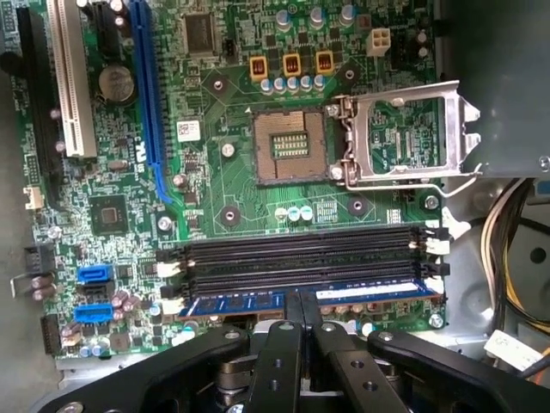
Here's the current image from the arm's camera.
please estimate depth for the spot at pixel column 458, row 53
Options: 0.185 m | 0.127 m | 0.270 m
0.185 m
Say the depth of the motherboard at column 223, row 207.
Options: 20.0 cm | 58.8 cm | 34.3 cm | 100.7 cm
20.0 cm
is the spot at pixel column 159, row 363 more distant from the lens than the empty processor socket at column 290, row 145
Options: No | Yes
No
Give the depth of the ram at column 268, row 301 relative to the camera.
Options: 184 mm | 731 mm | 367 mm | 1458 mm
184 mm
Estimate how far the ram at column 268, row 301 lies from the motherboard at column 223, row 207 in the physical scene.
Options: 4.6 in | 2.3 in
2.3 in
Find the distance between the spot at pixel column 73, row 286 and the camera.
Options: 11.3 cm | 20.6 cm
20.6 cm
